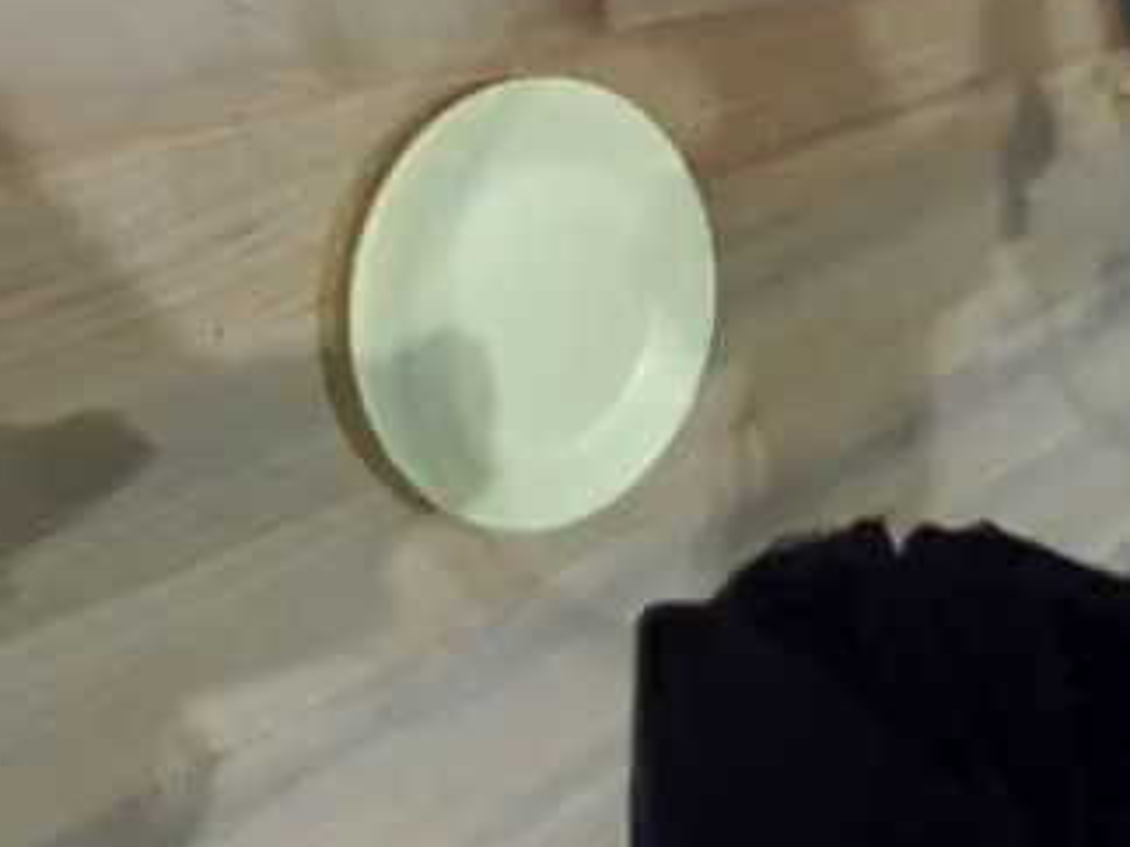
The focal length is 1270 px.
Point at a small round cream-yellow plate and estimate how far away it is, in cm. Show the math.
Pixel: (533, 257)
Edges: (531, 82), (531, 530)
Apparent span = 530 − 82 = 448 px
Real span ≈ 11.5 cm
Depth = focal length × real span / apparent span = 1270 × 11.5 / 448 = 32.6 cm
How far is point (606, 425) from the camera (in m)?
0.350
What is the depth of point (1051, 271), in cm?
48.8
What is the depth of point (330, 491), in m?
0.302
